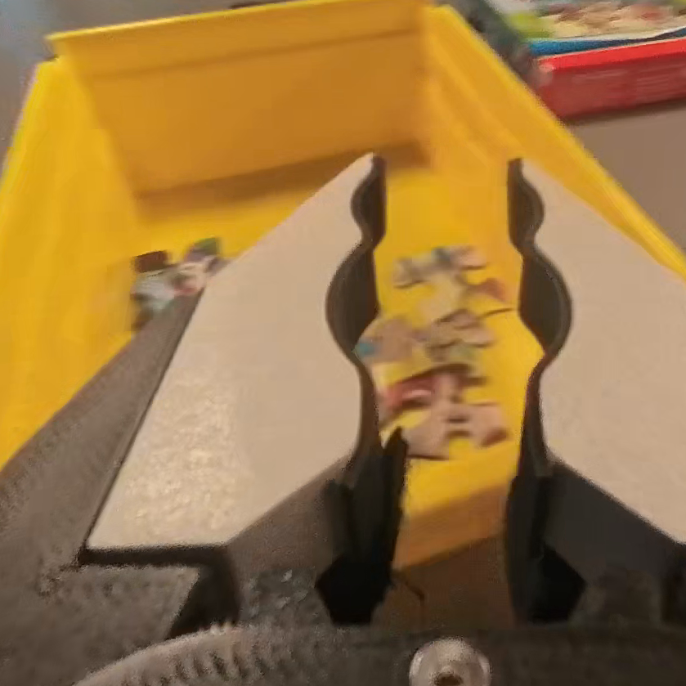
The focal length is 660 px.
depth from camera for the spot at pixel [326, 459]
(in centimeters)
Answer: 8 cm.
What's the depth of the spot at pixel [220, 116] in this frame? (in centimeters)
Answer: 40 cm.
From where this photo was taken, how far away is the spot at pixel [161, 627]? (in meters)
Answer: 0.07 m.
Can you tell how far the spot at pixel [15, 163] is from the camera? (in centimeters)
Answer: 27 cm.
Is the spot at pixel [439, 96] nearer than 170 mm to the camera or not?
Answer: No.
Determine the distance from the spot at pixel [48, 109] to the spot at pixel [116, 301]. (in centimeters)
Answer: 9 cm.
